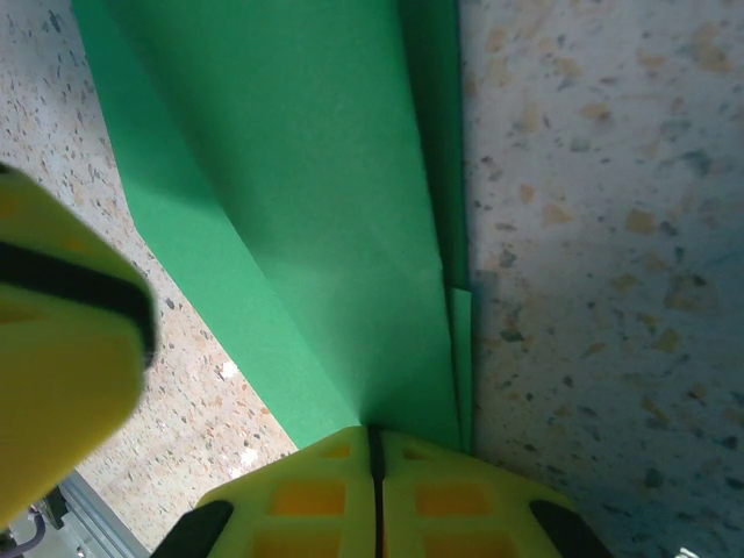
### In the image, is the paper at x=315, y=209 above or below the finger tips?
Above.

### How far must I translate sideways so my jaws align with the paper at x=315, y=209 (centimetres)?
Left 1.1 cm.

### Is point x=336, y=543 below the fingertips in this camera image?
Yes.

